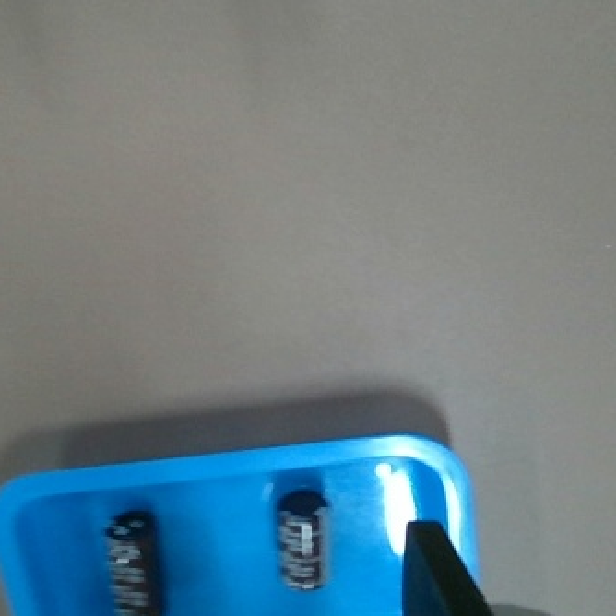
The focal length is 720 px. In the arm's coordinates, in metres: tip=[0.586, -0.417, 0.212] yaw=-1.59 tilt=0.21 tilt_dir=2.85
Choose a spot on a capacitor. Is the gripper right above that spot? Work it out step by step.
Capacitor: pixel (131, 533)
Where the gripper would land: (241, 287)
Error right in the picture ≈ -0.062 m
Error up in the picture ≈ -0.136 m
Picture right, in the arm's axes = (cos(yaw), sin(yaw)) = (cos(-1.59), sin(-1.59)) = (-0.019, -1.000)
Picture up, in the arm's axes = (-sin(yaw), cos(yaw)) = (1.000, -0.019)
Move = error right * picture right + error up * picture up = -0.062 * (-0.019, -1.000) + (-0.136) * (1.000, -0.019) = (-0.135, 0.065) m
Target = tip + move = (0.586, -0.417) + (-0.135, 0.065) = (0.451, -0.352) m
Length of the move = sqrt((-0.135)^2 + 0.065^2) = 0.150 m
Lined up (within 0.02 m)? 0.150 >= 0.02, so no
